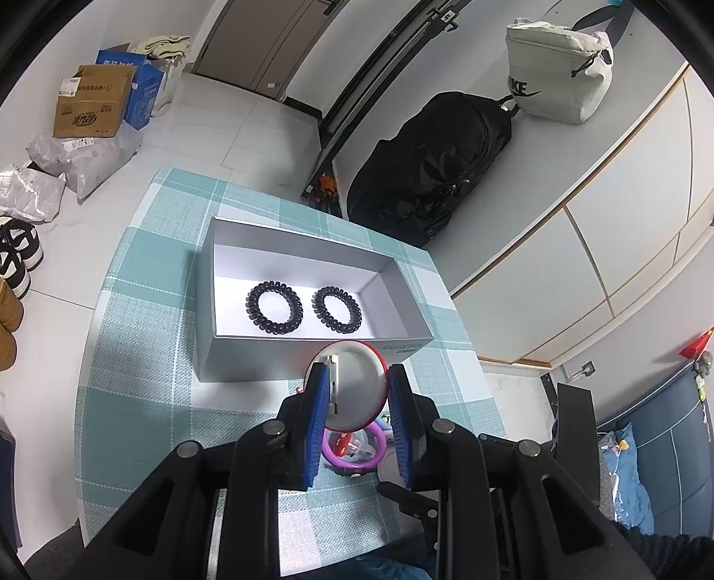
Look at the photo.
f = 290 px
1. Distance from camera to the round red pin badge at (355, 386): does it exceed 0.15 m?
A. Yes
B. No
B
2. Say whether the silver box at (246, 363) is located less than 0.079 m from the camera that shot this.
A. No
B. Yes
A
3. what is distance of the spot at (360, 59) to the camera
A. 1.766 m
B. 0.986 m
A
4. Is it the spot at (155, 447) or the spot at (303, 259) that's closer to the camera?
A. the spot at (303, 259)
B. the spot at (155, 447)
B
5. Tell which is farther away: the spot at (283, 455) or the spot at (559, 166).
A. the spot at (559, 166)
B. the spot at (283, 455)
A
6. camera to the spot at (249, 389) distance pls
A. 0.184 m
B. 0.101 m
A
